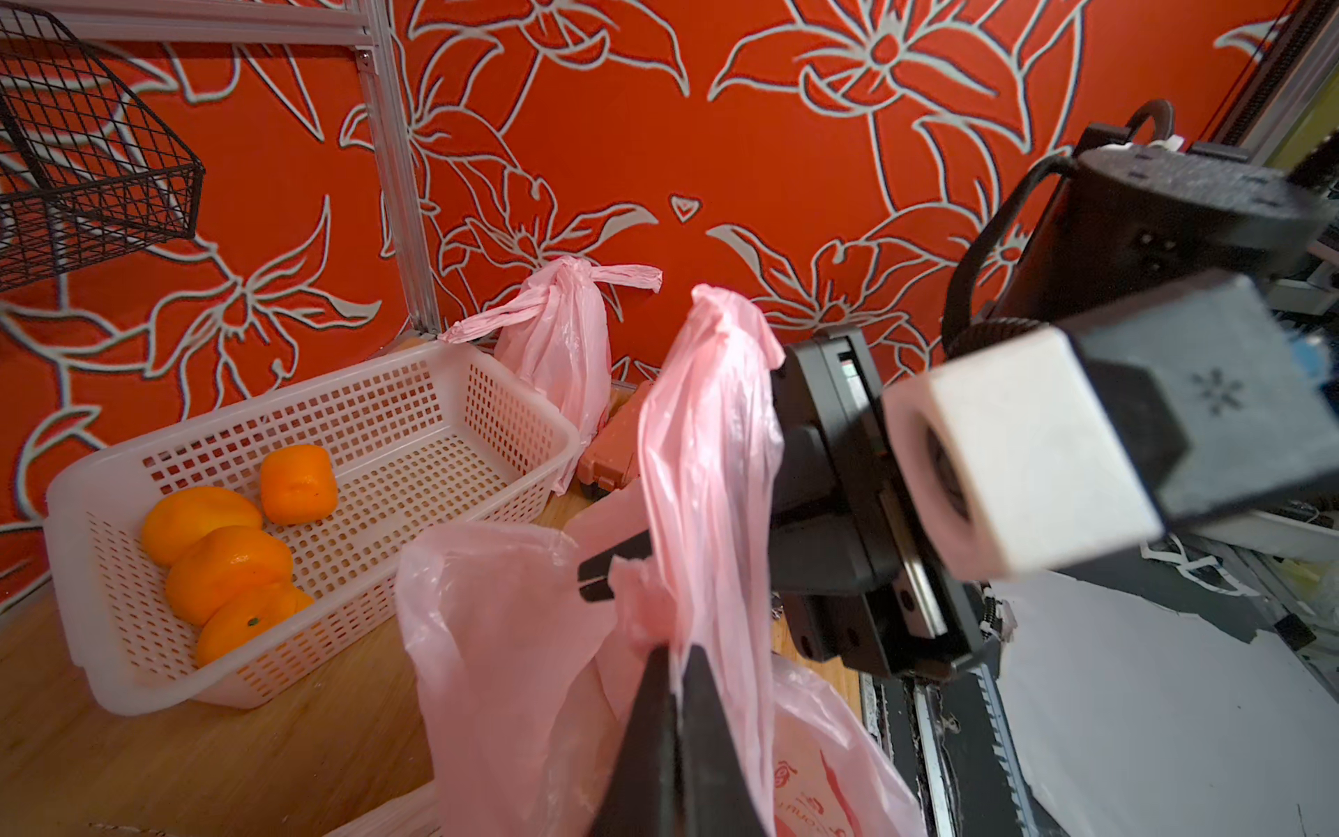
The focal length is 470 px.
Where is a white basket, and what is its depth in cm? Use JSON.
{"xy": [443, 440], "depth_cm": 59.6}
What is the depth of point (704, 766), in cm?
6.5
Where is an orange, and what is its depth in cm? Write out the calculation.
Location: (234, 559)
Opposite edges: (207, 534), (238, 594)
Apparent size = sqrt((238 - 207)**2 + (594 - 534)**2) = 68 px
Real size ~ 5.4 cm
Depth = focal length * real size / apparent size = 470 * 5.4 / 68 = 37.3 cm
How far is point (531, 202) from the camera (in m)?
0.707
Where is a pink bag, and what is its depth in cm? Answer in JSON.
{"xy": [551, 321], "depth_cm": 53.0}
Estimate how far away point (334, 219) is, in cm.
63.9
